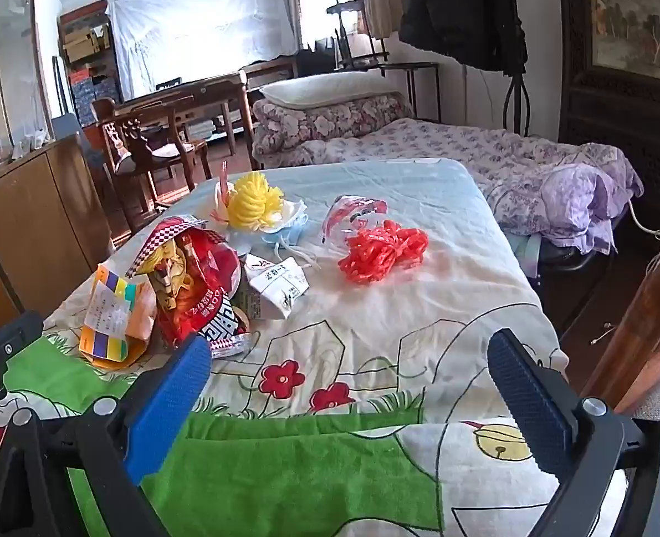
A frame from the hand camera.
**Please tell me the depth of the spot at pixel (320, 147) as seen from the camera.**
Estimated at 1.322 meters.

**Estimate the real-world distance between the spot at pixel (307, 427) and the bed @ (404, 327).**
That's roughly 0.100 meters.

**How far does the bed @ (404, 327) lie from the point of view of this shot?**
I'd say 0.231 meters.

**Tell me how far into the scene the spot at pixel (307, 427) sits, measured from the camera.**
It's about 0.170 meters away.

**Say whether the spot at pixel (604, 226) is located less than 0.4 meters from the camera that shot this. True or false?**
false

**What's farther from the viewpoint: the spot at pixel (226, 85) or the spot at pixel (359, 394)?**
The spot at pixel (226, 85) is further away.

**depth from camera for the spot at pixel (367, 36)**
2.073 meters, roughly.

